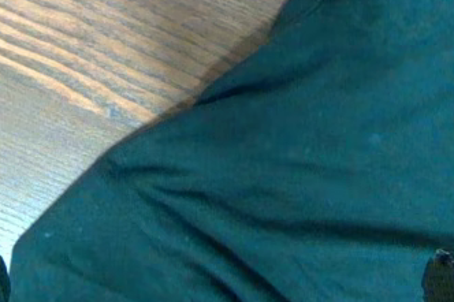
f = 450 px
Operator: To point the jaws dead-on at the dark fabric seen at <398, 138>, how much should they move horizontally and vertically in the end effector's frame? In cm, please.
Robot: right by 13.1 and down by 8.3
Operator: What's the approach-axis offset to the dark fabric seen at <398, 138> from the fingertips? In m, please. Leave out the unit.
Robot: 0.210
